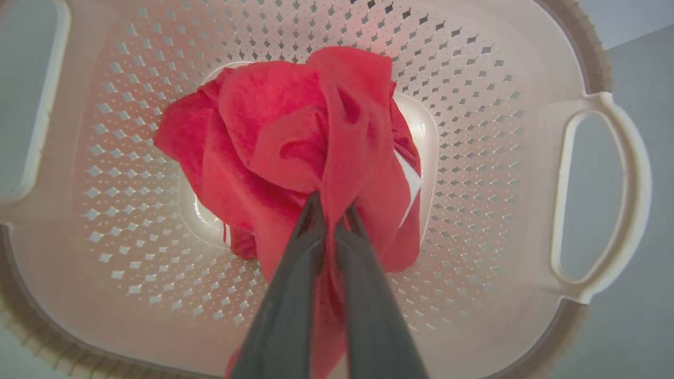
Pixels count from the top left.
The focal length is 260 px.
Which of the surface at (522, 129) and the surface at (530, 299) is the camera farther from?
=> I think the surface at (522, 129).
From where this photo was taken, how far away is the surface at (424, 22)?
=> Roughly 18.0 centimetres from the viewpoint.
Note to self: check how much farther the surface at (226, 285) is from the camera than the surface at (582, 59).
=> The surface at (226, 285) sits 5.6 centimetres further back.
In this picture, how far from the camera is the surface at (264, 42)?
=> It's about 21.6 centimetres away.
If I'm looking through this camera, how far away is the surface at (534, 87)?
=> Maybe 17.3 centimetres.
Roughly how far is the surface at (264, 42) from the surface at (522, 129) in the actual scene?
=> Estimated: 21.4 centimetres.
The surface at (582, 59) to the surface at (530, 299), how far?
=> About 14.9 centimetres apart.
